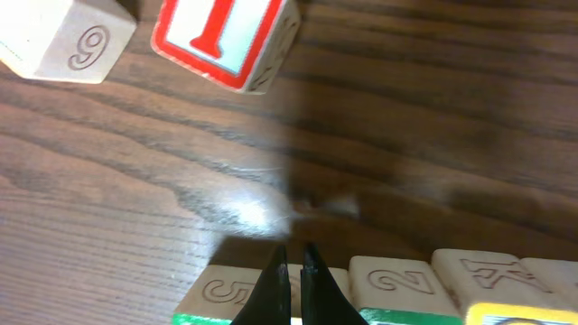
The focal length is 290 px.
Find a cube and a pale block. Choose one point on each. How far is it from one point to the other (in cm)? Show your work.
Cube: at (398, 292), depth ~ 9.2 cm
Pale block: at (65, 36), depth ~ 8.7 cm
Difference across the image ~ 12.9 cm
Depth difference = 9.2 - 8.7 = 0.5 cm
Total distance = sqrt(difference across the image**2 + depth difference**2) = sqrt(12.9**2 + 0.5**2) = 12.9 cm
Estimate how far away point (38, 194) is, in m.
0.13
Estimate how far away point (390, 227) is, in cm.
11.2
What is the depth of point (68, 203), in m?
0.13
